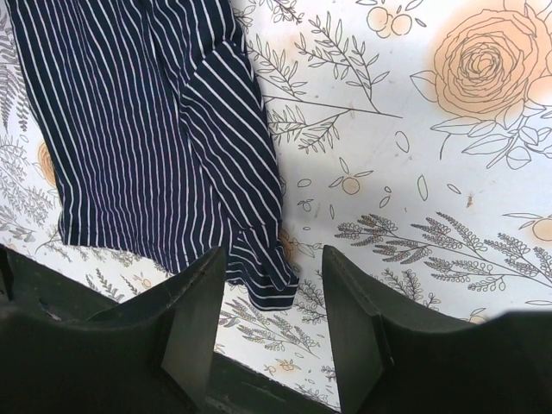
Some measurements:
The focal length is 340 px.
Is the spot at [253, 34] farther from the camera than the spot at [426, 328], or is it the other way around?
the spot at [253, 34]
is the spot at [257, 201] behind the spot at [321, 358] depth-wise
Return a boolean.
false
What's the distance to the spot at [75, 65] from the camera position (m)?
approx. 0.215m
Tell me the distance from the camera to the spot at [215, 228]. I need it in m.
approx. 0.213m
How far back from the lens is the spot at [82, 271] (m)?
approx. 0.306m
